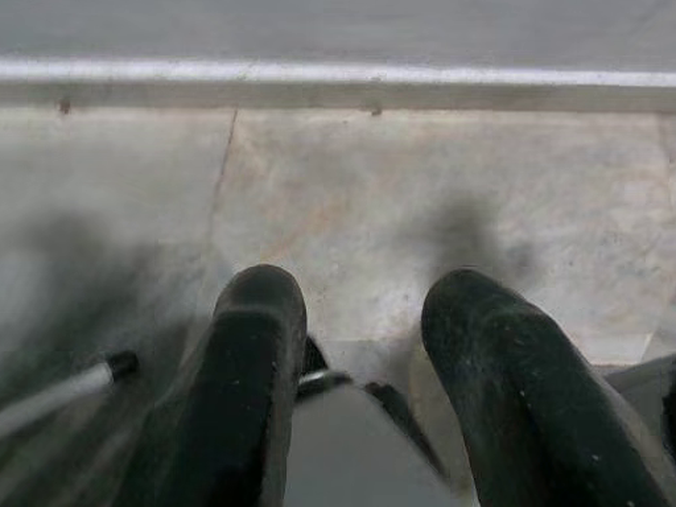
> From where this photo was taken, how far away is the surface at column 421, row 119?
673 millimeters
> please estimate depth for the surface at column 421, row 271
661 millimeters
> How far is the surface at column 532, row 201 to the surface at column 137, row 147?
496 millimeters
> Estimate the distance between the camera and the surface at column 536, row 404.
62 millimeters
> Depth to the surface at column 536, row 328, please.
73 millimeters
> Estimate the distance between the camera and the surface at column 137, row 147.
646 millimeters
